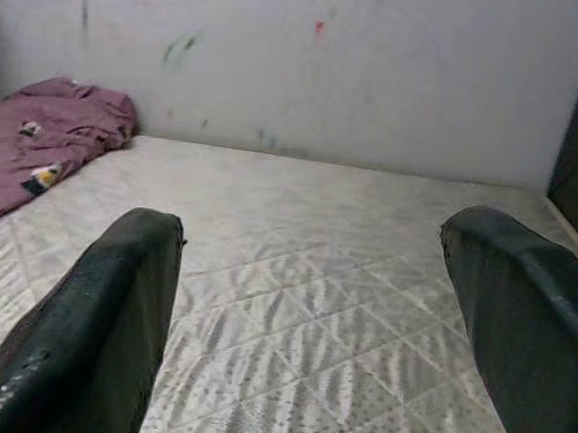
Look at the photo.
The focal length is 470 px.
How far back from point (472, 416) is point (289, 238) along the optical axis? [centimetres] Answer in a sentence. Point (289, 238) is 35.1 centimetres farther back.
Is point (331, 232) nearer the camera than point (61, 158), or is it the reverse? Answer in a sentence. Point (331, 232) is closer.
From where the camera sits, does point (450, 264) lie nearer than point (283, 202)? Yes
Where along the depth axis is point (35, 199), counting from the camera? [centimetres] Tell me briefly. Maybe 104.1 centimetres.
